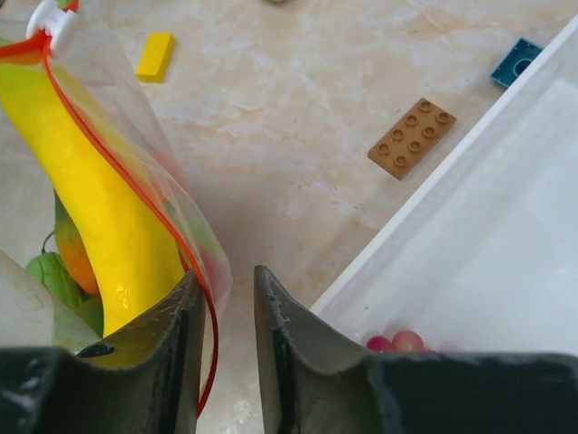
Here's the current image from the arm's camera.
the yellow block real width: 30 millimeters
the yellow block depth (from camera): 376 millimeters
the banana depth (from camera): 142 millimeters
